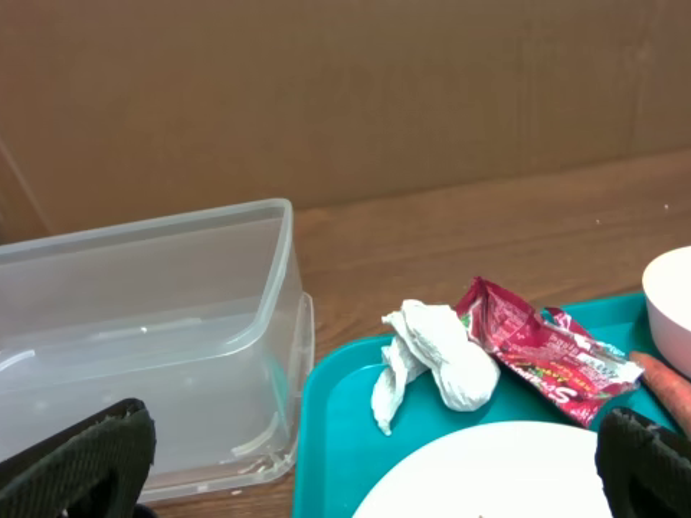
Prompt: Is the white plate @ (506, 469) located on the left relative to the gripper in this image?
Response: no

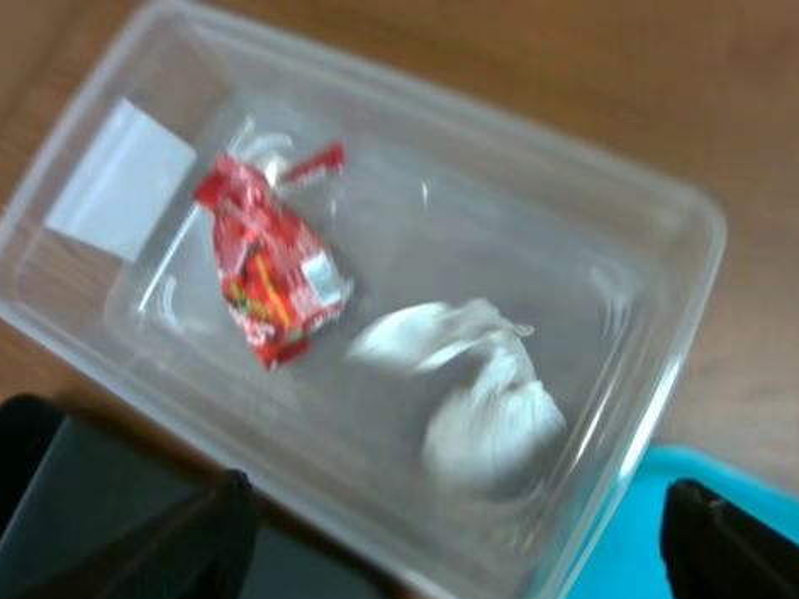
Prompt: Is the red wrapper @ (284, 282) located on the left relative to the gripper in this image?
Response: yes

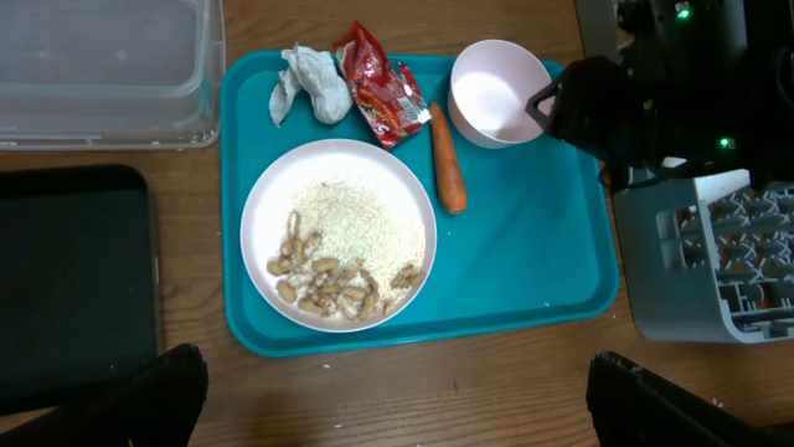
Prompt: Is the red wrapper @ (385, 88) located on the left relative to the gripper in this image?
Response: yes

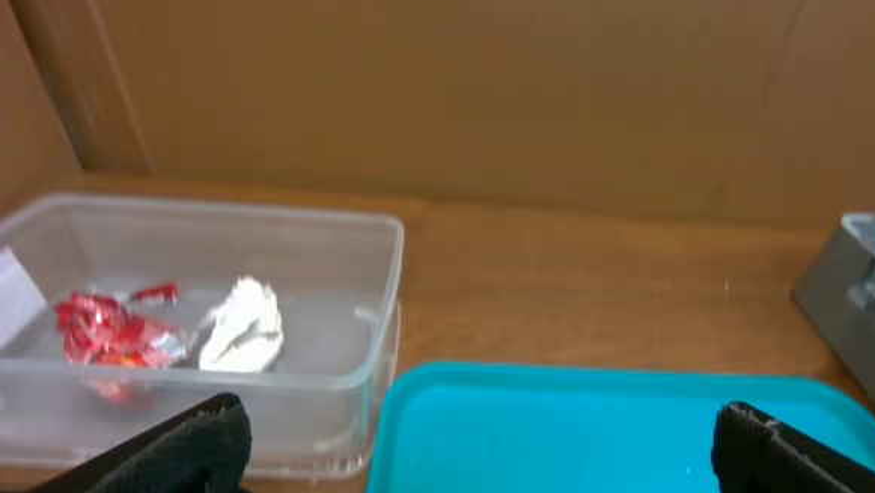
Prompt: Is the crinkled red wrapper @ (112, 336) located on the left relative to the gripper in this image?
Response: yes

